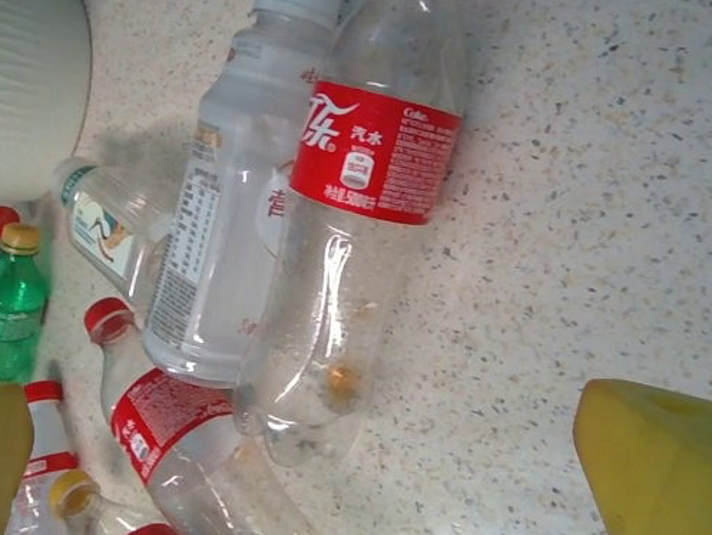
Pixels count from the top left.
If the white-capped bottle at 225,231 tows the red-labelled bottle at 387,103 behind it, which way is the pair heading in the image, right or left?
left

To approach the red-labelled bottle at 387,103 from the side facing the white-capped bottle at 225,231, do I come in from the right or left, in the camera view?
left

